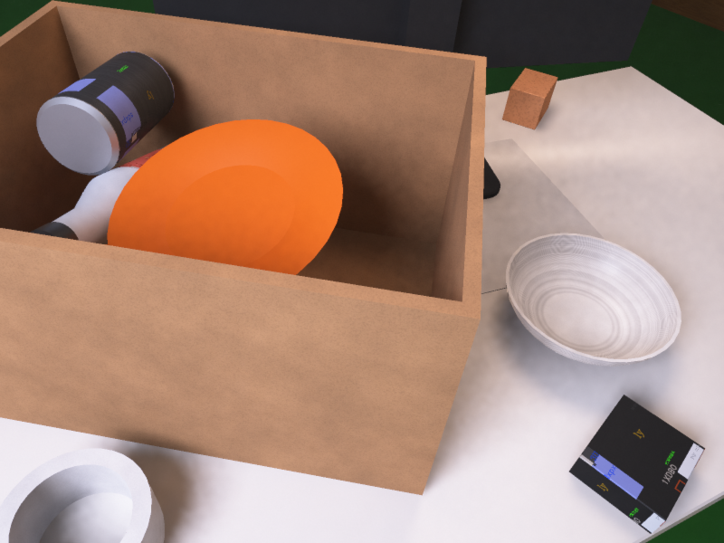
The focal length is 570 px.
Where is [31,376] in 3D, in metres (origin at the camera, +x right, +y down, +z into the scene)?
(-0.240, 0.076, 0.414)

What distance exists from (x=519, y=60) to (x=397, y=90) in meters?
0.230

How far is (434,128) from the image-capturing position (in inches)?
21.48

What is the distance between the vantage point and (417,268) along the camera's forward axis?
0.620 meters

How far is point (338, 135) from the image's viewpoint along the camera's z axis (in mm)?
569

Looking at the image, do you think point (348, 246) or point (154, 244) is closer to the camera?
point (154, 244)

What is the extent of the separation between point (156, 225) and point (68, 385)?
0.434ft

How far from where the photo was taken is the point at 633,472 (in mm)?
445

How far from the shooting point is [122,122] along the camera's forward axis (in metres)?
0.455

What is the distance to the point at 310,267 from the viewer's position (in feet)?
2.006

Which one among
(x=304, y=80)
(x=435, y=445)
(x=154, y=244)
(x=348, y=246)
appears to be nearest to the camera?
(x=435, y=445)

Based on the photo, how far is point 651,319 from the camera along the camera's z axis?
0.564 meters

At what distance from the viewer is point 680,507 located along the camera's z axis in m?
0.457

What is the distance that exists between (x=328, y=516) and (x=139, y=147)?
1.406 feet

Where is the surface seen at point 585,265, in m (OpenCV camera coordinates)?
(0.240, -0.006, 0.615)

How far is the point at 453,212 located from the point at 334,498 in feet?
0.802

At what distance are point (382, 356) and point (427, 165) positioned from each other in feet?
0.979

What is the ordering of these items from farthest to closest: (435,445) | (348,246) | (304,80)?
(348,246), (304,80), (435,445)

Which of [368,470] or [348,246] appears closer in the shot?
[368,470]

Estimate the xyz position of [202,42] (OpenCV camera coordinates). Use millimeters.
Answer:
(-146, -209, 521)

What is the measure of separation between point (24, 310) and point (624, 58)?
701 mm

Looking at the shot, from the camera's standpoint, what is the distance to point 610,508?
45.3 cm
